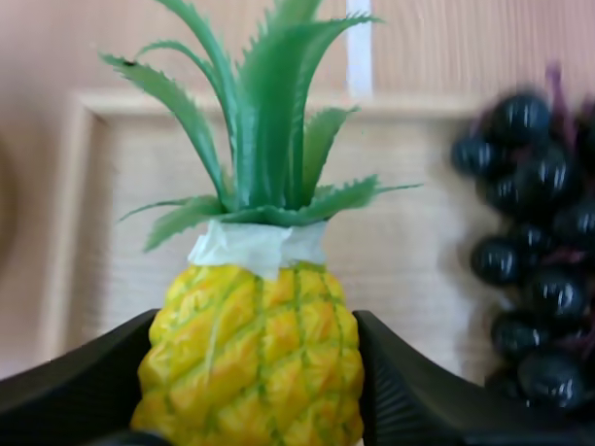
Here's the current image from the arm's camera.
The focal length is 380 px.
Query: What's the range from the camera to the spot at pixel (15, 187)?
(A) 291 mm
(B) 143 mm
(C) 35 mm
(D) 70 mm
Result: B
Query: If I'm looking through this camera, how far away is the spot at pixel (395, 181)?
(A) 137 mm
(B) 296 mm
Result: A
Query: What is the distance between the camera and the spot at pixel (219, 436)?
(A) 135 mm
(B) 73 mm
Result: B
